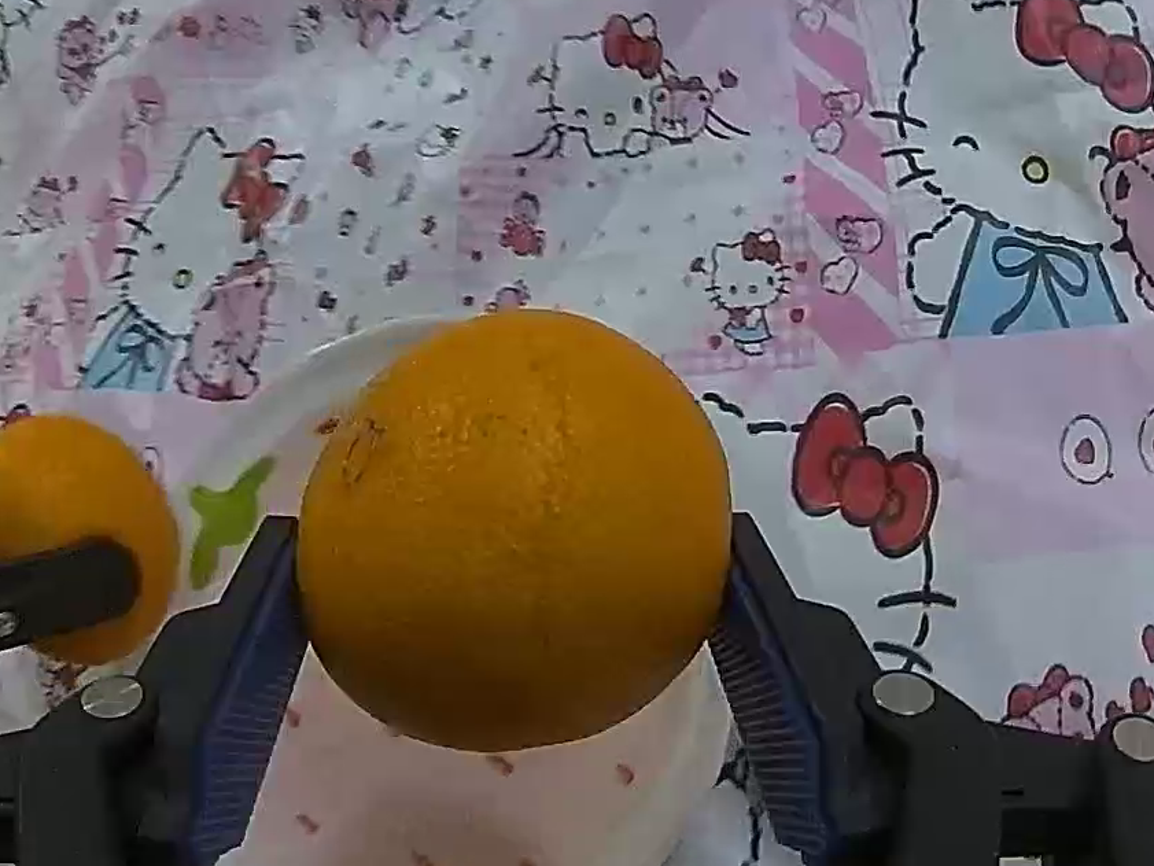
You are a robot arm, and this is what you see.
In the camera's frame, what displacement brings the white plate at <391, 865> to where the larger orange at <513, 530> is? Give left/right, up/down and forward/back.
Right 32 mm; up 126 mm; back 102 mm.

Is the width of the larger orange at <513, 530> too great for fingers that open to 100 mm?
No.

